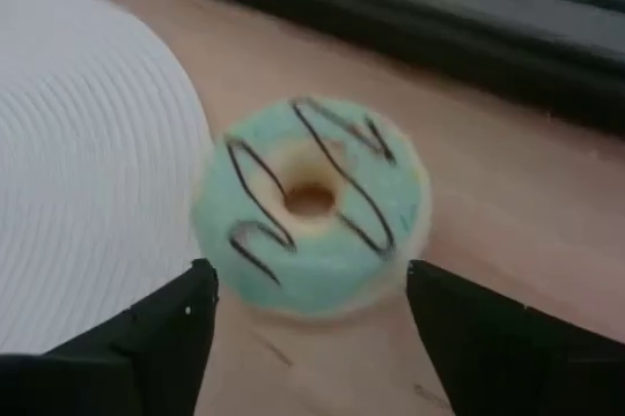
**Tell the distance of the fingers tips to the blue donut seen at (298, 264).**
Distance is 0.7 centimetres.

